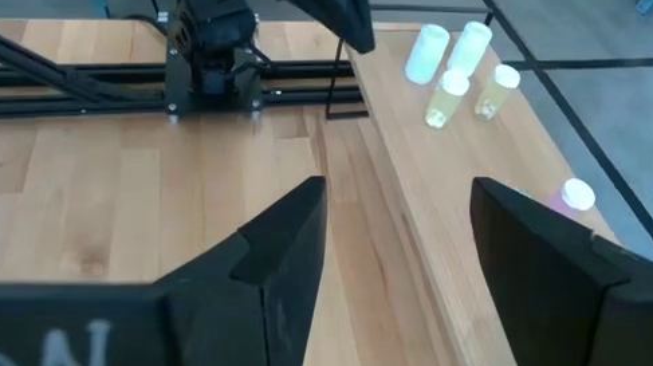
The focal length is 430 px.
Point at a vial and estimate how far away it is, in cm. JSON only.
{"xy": [453, 87], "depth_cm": 41.9}
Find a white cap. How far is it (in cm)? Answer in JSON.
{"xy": [578, 195], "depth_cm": 36.1}
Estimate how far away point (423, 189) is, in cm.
40.6
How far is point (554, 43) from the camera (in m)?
2.481
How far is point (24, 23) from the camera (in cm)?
63.6
